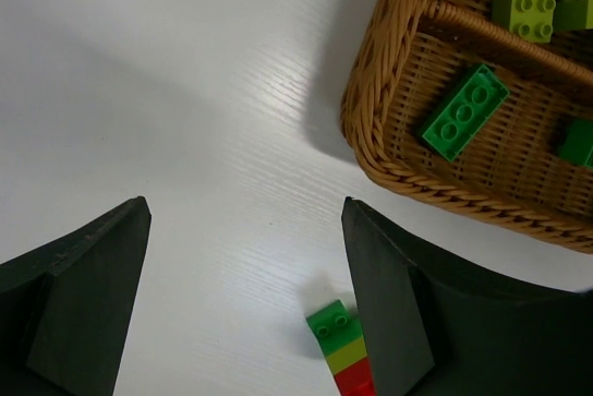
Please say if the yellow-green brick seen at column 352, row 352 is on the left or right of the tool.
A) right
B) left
A
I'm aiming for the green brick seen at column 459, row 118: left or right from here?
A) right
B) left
A
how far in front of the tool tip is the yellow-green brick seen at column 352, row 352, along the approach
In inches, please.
0.2 inches
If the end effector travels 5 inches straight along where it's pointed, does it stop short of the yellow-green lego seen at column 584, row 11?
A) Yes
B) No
A
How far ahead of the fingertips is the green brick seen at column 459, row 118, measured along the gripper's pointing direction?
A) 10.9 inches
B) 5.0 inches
B
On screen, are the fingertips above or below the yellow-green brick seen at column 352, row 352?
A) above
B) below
A
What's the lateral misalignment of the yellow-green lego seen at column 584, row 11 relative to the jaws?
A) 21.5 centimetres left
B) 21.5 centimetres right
B
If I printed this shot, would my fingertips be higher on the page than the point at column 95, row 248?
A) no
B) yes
B
